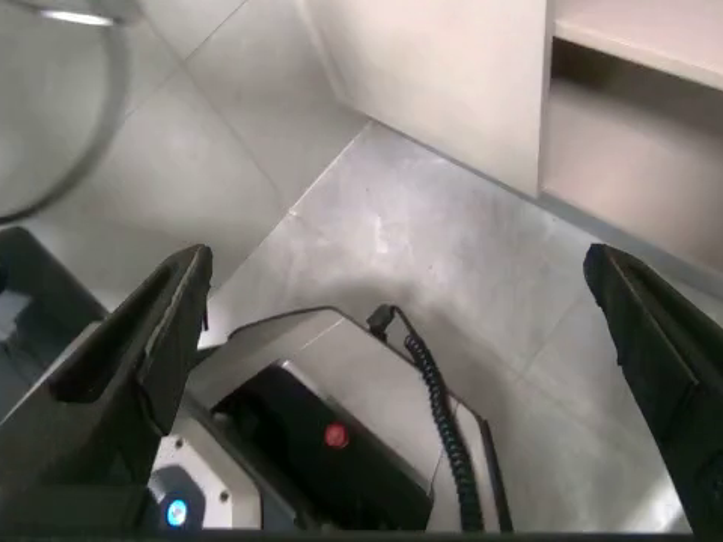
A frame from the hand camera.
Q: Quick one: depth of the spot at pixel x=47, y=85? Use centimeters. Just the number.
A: 58.4
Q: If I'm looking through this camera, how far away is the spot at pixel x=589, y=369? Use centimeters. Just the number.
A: 72.3
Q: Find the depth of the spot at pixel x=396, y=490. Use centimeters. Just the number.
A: 58.2
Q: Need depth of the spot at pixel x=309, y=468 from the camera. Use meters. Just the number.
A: 0.617
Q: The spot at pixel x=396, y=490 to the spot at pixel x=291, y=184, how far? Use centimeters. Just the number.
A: 59.7
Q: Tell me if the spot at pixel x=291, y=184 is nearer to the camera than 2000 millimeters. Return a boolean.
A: True
